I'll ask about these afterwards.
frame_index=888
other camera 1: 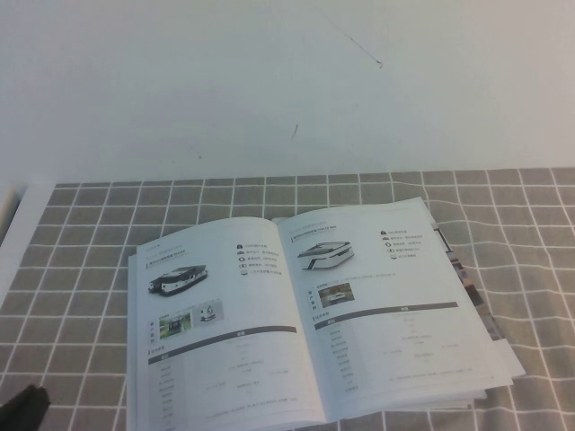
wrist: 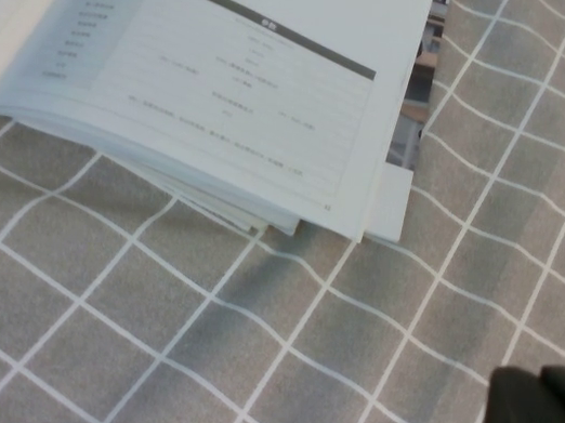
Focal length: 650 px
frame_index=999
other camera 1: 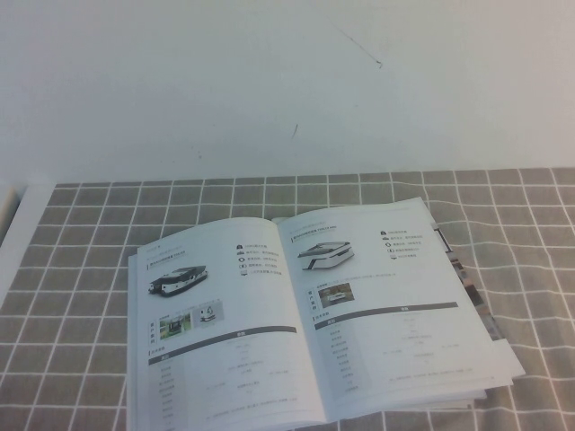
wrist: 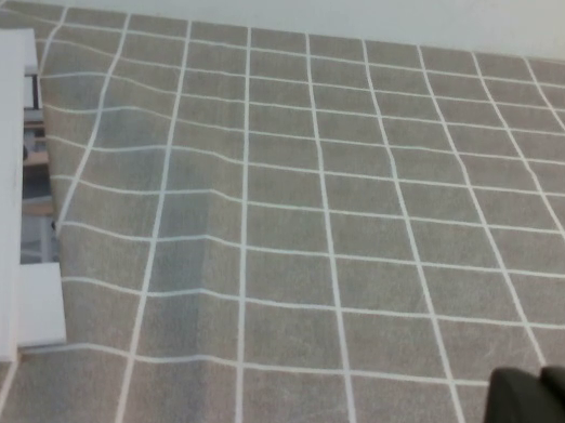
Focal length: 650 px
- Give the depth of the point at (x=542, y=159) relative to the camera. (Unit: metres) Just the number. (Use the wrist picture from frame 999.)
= 0.475
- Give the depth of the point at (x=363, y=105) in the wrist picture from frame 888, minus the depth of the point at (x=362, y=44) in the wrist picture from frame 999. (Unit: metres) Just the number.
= -0.193
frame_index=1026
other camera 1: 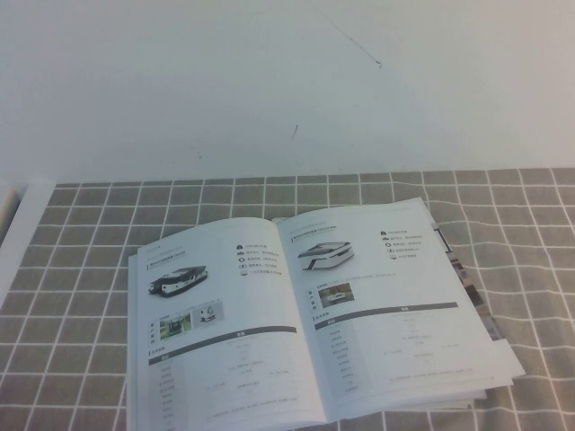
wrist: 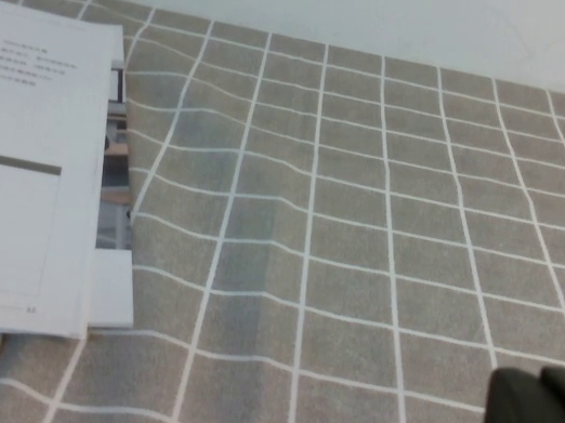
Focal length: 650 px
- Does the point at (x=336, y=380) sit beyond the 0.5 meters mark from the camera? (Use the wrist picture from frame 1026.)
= Nope
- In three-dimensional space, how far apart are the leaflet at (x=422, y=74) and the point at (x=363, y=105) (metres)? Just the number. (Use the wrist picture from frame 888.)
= 0.051
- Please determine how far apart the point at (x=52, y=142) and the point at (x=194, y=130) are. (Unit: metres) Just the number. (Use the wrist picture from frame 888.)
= 0.074
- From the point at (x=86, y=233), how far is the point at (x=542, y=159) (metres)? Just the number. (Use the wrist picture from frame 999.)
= 0.322
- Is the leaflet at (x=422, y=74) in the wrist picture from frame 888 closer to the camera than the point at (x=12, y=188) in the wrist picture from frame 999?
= Nope
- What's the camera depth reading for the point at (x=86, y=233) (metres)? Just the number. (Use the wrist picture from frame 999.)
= 0.331
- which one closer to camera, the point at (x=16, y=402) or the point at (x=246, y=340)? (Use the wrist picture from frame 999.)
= point at (x=16, y=402)
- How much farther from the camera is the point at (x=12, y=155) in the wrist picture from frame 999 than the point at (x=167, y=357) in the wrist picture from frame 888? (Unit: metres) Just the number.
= 0.062
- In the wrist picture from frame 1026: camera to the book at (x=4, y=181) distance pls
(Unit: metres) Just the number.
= 0.322
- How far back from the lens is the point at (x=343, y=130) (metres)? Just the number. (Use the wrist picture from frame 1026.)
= 0.462
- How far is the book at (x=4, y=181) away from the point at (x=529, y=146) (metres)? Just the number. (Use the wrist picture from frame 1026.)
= 0.372
